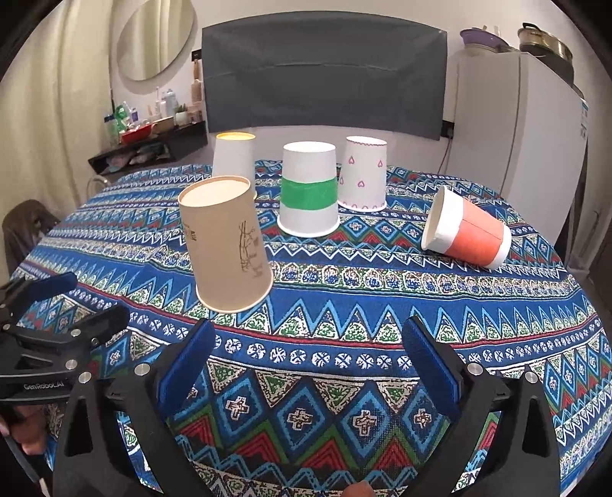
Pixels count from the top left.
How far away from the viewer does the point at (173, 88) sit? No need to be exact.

85 centimeters.

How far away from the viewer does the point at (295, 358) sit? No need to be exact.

14 centimeters.

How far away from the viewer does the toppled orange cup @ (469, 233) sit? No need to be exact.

18 centimeters.

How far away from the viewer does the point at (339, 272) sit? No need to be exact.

21 centimeters.

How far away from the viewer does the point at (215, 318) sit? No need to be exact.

17 centimeters.

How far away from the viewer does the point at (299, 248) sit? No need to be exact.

24 centimeters.

